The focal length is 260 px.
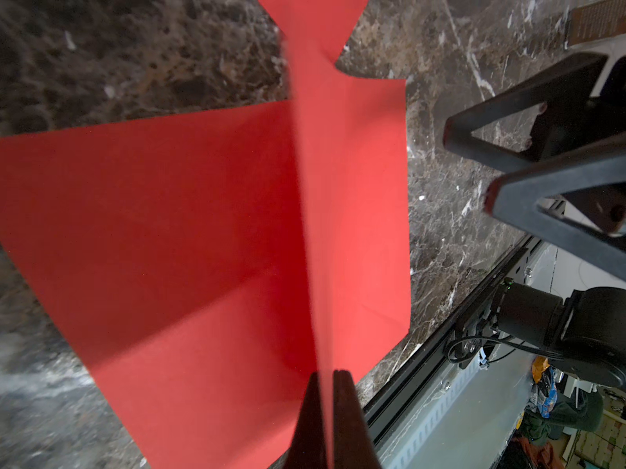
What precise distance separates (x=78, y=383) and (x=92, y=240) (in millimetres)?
51

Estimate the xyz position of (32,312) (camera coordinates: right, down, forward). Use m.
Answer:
(-0.090, 0.024, 0.091)

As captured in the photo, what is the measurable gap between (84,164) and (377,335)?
195 mm

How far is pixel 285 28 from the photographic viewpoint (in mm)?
117

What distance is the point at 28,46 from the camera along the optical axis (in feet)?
0.26

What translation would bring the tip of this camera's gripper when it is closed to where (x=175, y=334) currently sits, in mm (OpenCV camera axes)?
(-65, -10, 23)

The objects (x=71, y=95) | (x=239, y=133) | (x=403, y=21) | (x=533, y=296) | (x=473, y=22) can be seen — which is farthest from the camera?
(x=533, y=296)

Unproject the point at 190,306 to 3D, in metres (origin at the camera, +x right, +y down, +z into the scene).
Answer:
(-0.053, 0.030, 0.119)

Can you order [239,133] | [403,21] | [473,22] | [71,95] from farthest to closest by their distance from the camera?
[473,22], [403,21], [239,133], [71,95]

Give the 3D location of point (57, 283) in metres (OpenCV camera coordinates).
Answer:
(-0.085, 0.015, 0.093)

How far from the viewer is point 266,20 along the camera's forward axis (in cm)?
11.2

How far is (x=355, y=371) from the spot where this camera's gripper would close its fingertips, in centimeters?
11.7

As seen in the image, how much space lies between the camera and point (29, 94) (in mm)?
81

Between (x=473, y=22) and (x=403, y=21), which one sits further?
(x=473, y=22)

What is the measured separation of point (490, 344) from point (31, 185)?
0.47 metres

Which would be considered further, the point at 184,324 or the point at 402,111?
the point at 402,111

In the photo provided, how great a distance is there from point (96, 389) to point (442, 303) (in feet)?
0.88

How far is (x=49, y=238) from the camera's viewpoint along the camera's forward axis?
9.0 cm

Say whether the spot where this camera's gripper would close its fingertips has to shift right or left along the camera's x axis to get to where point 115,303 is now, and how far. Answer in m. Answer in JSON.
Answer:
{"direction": "left", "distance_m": 0.080}

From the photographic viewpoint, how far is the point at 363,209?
16.7 cm

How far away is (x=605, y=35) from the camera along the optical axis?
279mm

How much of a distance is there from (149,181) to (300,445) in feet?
0.31

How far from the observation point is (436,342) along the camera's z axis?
26.9 cm

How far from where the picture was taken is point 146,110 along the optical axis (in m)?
0.10

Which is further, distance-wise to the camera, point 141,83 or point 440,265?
point 440,265

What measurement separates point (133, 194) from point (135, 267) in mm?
26

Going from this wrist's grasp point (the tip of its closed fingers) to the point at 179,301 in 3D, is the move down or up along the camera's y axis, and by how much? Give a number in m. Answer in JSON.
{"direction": "up", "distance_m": 0.024}
